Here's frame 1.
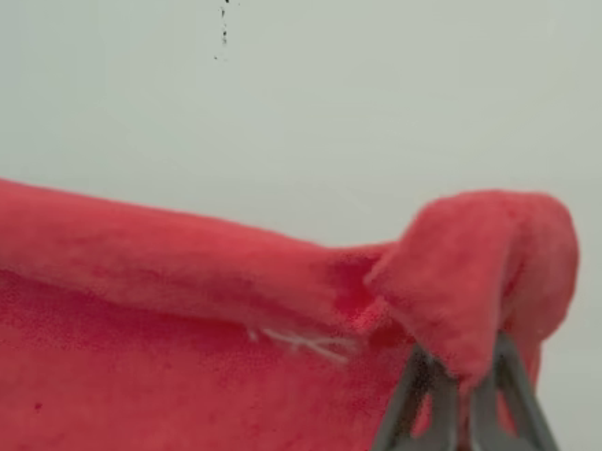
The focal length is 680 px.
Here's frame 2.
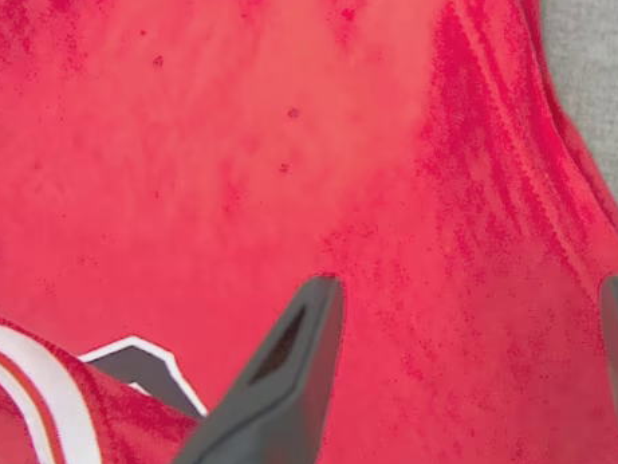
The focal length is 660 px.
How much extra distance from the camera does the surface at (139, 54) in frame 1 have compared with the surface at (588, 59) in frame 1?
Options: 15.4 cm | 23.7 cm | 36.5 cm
15.4 cm
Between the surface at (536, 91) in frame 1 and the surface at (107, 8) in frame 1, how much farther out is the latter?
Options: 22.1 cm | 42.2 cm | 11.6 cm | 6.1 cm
11.6 cm
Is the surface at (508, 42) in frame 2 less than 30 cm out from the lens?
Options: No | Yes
Yes
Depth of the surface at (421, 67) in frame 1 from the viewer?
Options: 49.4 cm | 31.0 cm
49.4 cm
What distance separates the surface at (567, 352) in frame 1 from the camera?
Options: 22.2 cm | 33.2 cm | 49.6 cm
49.6 cm
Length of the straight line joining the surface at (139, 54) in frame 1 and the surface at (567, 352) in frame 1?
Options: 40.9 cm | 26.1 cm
40.9 cm
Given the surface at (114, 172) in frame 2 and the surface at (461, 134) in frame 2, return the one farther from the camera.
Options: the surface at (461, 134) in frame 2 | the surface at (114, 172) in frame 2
the surface at (114, 172) in frame 2
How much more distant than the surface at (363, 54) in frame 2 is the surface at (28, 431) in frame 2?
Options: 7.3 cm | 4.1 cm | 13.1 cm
4.1 cm
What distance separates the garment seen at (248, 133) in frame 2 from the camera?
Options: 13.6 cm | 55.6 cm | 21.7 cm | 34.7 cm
21.7 cm
